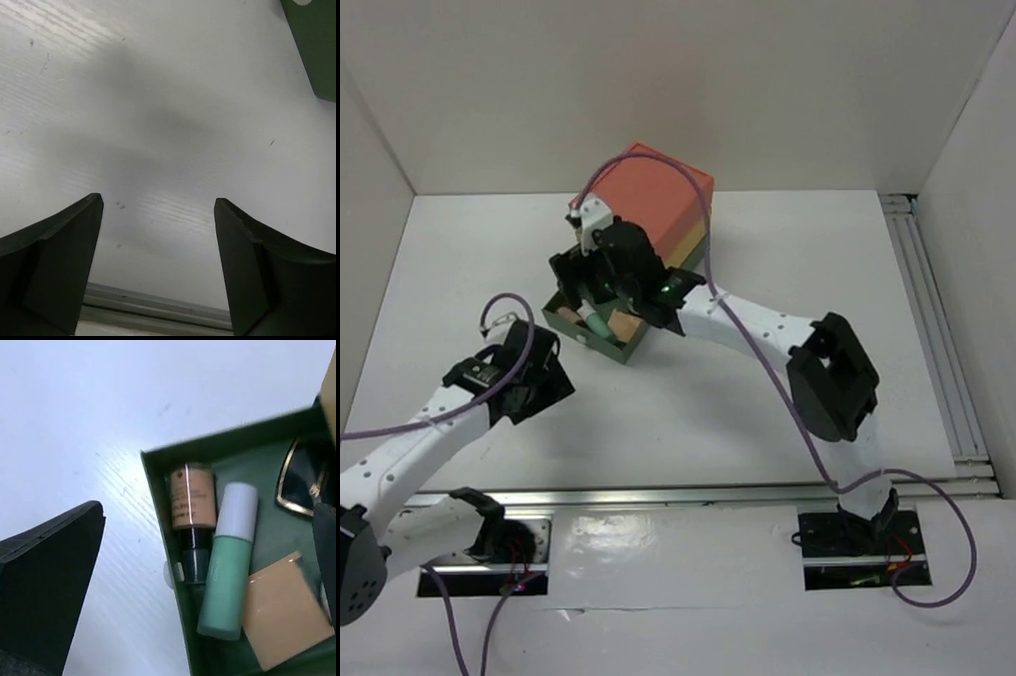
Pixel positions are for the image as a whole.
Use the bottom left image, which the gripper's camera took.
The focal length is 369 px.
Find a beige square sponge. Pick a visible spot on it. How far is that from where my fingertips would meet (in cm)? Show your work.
Where the fingertips would meet: pixel (206, 511), depth ≈ 14.9 cm
Beige square sponge: pixel (284, 610), depth ≈ 28.7 cm
Ahead = object depth - fingertip depth = 28.7 - 14.9 = 13.8 cm
Right of the fingertips ≈ 5.6 cm
Down from the fingertips ≈ 9.6 cm
Straight-line distance = sqrt(ahead^2 + right^2 + down^2) = sqrt(13.8^2 + 5.6^2 + 9.6^2) = 17.7 cm
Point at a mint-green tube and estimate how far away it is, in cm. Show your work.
Position in the image: (225, 564)
Edges: (218, 638), (245, 484)
Size in the image = sqrt((245 - 218)^2 + (638 - 484)^2) = 156 px
Actual size ≈ 11.4 cm
Distance from the camera = focal length * actual size / size in the image = 369 * 11.4 / 156 = 27.0 cm
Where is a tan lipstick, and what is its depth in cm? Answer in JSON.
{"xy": [192, 499], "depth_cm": 29.4}
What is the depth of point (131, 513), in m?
0.331
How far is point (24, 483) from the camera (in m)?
0.344
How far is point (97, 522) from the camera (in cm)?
14.5
